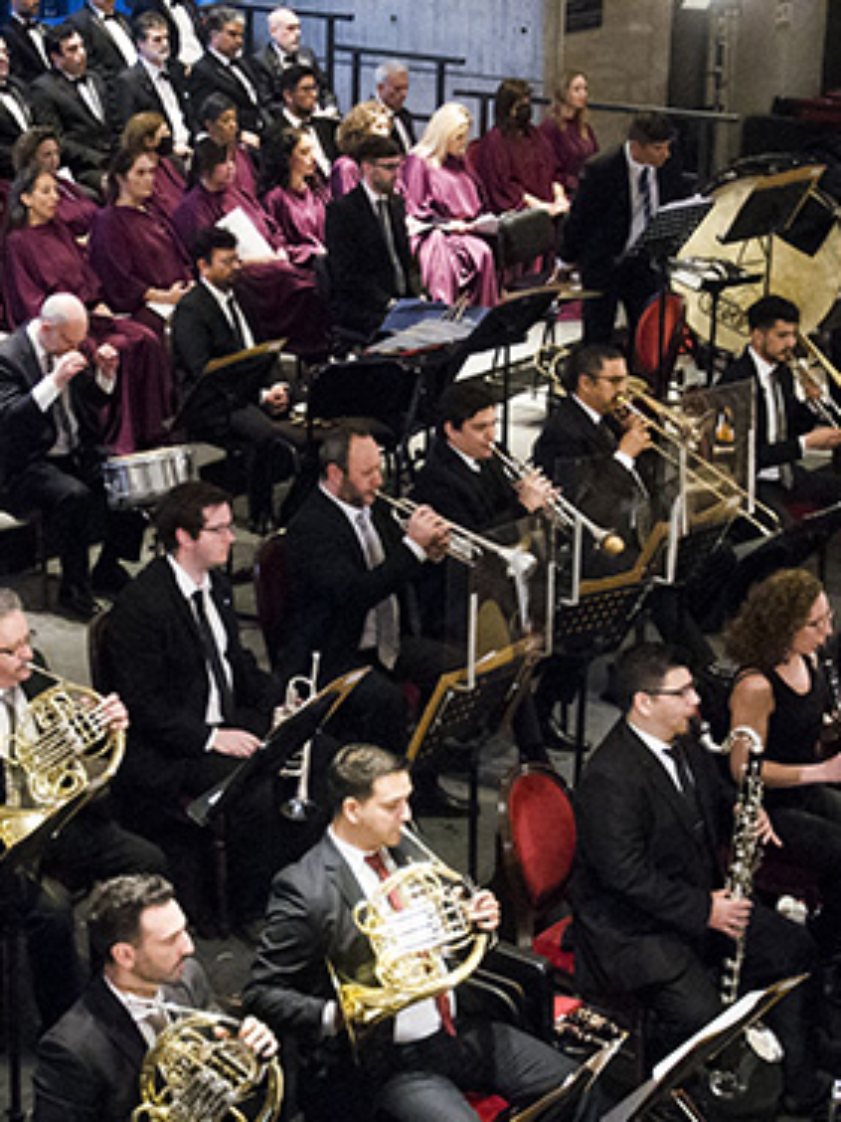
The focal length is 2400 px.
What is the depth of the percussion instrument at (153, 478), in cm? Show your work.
Edge pixels: (103, 488), (194, 472)
Real size ~ 32.9 cm
Size in the image = sqrt((194 - 103)**2 + (488 - 472)**2) = 92 px
Depth = focal length * real size / size in the image = 2400 * 32.9 / 92 = 858.3 cm
